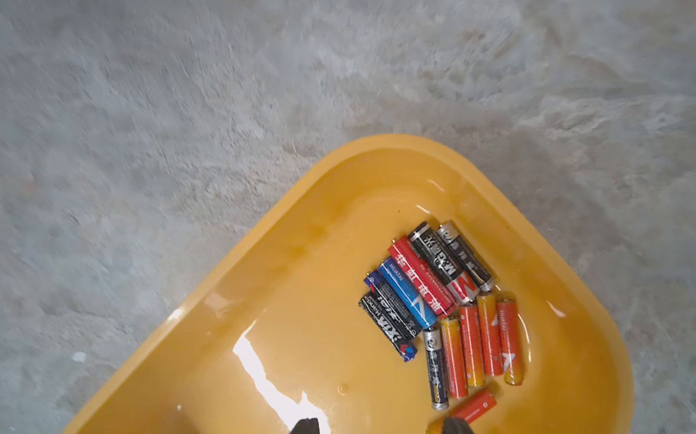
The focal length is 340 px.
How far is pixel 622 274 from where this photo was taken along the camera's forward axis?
0.183 metres

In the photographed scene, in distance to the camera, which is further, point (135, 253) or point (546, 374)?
point (135, 253)

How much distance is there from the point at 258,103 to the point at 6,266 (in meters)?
0.204

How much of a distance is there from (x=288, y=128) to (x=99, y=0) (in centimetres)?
15.8

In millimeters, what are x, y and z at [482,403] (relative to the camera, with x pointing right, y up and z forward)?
(76, -99, 182)

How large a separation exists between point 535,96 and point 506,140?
0.098 ft

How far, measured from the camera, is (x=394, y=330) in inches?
7.67

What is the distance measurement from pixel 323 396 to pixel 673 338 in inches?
8.17

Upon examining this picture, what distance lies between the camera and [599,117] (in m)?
0.191

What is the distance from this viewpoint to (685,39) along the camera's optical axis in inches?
7.25

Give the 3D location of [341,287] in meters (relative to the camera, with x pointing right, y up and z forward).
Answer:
(-0.003, -0.041, 0.210)

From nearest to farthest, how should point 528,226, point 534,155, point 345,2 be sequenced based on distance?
point 528,226 < point 534,155 < point 345,2

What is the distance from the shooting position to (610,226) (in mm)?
186

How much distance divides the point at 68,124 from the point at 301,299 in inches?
7.77

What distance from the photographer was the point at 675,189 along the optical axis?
0.591 ft

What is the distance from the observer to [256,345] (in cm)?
21.8

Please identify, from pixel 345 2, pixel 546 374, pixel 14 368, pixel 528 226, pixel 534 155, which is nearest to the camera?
pixel 528 226

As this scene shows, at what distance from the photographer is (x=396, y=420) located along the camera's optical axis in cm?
19.8

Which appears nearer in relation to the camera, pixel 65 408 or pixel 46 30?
pixel 65 408

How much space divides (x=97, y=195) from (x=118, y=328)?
0.085 metres

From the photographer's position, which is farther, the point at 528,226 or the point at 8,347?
the point at 8,347

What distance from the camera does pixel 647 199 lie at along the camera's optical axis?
18.3 cm

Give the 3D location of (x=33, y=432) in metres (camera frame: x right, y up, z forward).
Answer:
(-0.211, -0.137, 0.245)
